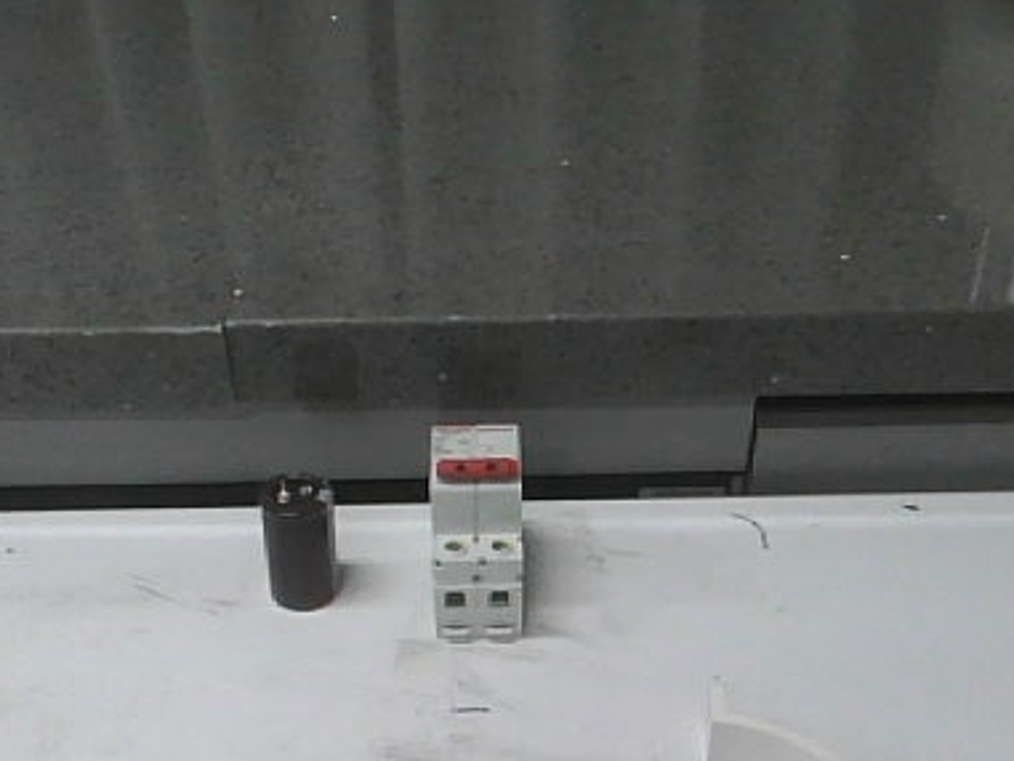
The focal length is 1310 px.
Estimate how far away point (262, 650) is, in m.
0.53
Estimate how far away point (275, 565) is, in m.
0.54
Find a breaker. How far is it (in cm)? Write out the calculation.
Location: (472, 485)
Edges: (473, 426), (479, 636)
Size in pixels = sqrt((479 - 473)^2 + (636 - 426)^2) = 210 px
Physical size ≈ 8.4 cm
Depth = focal length * physical size / size in pixels = 1310 * 8.4 / 210 = 52.4 cm
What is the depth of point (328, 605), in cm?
54.9
